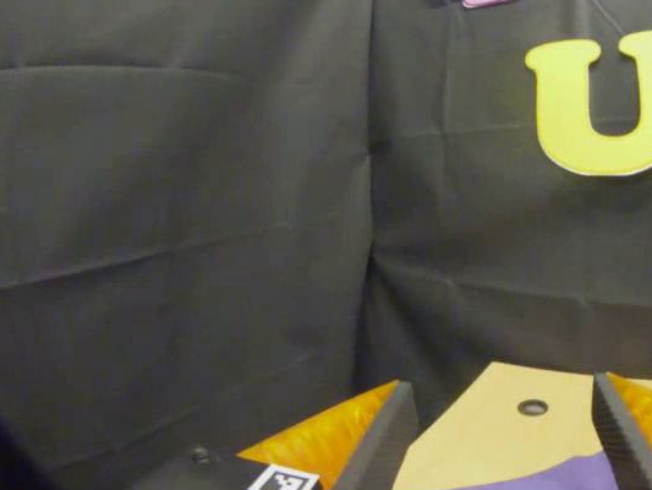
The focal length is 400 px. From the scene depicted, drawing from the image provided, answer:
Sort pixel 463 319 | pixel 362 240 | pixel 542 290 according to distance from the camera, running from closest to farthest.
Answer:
pixel 542 290, pixel 463 319, pixel 362 240

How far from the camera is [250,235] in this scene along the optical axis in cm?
98.3

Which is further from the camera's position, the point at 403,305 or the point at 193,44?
the point at 403,305

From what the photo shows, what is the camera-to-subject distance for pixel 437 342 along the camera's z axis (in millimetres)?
1059

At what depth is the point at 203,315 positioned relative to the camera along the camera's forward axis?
905 millimetres

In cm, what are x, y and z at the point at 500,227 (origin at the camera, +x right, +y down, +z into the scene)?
(41.3, -4.6, 86.1)

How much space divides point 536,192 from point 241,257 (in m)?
0.730

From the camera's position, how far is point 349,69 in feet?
3.831

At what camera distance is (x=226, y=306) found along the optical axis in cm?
94.2

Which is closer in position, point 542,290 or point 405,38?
point 542,290

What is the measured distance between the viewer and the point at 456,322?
994 mm

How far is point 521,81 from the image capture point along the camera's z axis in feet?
2.597

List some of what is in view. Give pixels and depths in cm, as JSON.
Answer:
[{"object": "tabletop", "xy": [531, 406], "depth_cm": 66.0}]

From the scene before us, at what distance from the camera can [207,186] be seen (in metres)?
0.904

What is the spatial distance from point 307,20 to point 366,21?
0.948 ft

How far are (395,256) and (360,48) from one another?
2.615 feet

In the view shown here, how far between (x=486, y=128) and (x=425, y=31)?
476mm

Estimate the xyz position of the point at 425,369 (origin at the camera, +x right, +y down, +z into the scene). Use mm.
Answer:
(268, 430, 1114)
